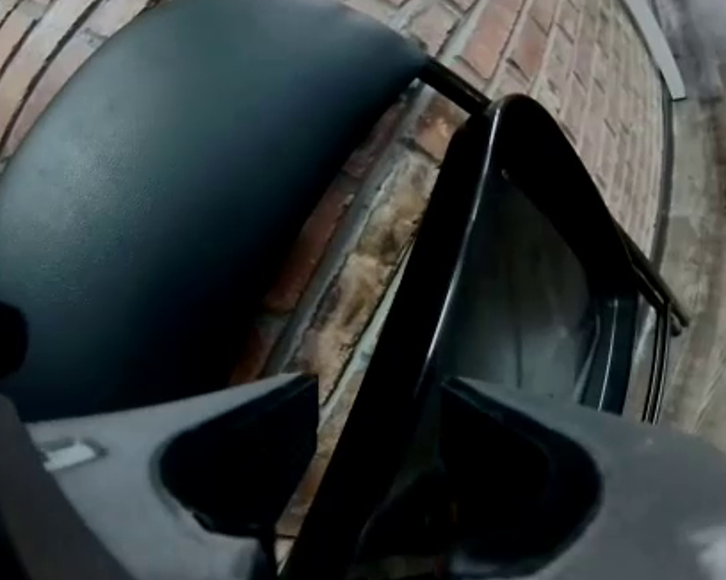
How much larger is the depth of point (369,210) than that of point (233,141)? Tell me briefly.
About 8.5 centimetres.
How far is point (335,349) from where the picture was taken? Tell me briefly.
Looks like 22.4 centimetres.
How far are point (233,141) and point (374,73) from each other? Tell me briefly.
approx 10.6 centimetres
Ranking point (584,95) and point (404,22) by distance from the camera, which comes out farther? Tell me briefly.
Point (584,95) is deeper.
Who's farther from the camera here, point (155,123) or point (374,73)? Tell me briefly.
Point (374,73) lies farther out.
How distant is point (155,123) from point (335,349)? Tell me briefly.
About 19.9 centimetres.
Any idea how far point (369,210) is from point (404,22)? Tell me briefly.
It's about 19.0 centimetres.
